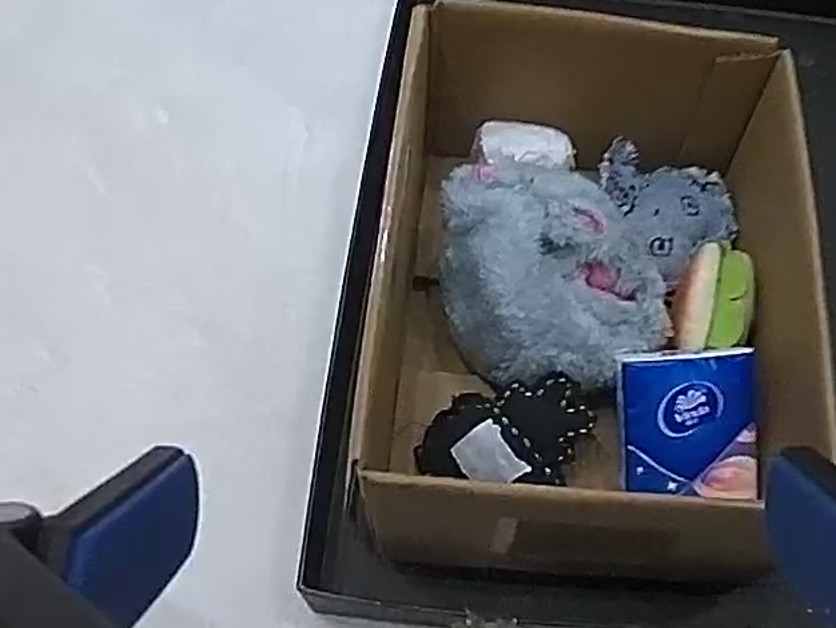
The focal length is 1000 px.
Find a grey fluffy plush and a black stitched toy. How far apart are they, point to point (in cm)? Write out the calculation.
Grey fluffy plush: at (545, 281), depth: about 33.8 cm
Black stitched toy: at (522, 432), depth: about 33.9 cm
Difference across the image: about 5.3 cm
Depth difference = 33.9 - 33.8 = 0.1 cm
Distance = sqrt(difference across the image^2 + depth difference^2) = sqrt(5.3^2 + 0.1^2) = 5.3 cm
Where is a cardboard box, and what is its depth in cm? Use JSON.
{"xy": [693, 95], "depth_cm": 39.5}
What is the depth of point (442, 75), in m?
0.398
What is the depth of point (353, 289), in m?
0.395
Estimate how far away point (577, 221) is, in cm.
34.8
